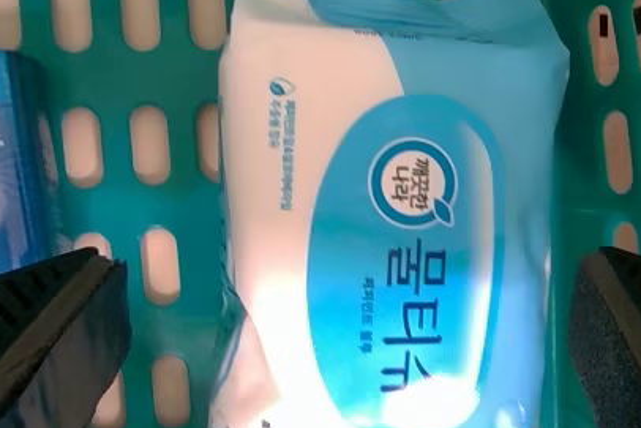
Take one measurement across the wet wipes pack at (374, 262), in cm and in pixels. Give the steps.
True span ≈ 7.8 cm
Opposite edges: (225, 252), (546, 275)
Apparent span = √((546 − 225)² + (275 − 252)²) = 322 px
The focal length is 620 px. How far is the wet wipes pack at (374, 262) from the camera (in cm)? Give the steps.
Distance from the camera = focal length × true span / apparent span = 620 × 7.8 / 322 = 15.0 cm
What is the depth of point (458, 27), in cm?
16.1
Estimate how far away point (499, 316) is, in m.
0.15
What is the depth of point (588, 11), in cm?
17.9
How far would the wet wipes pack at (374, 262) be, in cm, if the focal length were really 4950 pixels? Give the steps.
Distance from the camera = focal length × true span / apparent span = 4950 × 7.8 / 322 = 119.9 cm
